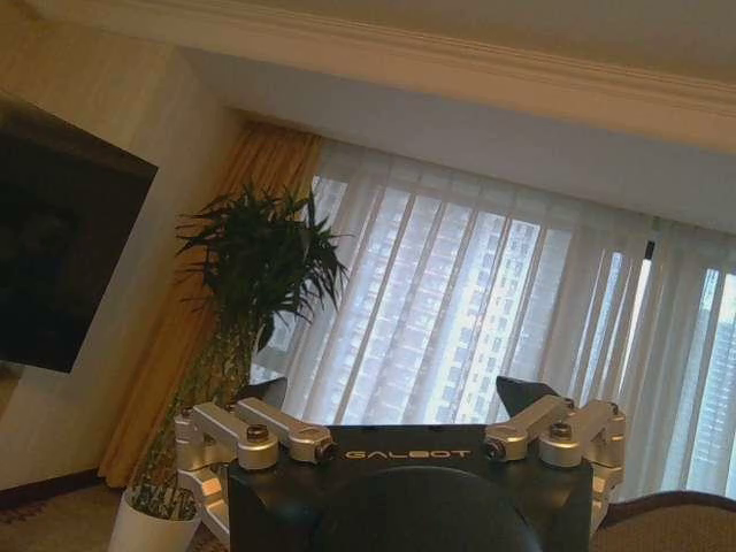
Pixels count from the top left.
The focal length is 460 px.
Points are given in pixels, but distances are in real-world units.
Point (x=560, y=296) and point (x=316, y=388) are 1.44 metres apart.
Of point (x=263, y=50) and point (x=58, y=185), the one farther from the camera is point (x=263, y=50).
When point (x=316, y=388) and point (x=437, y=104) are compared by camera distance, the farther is point (x=316, y=388).
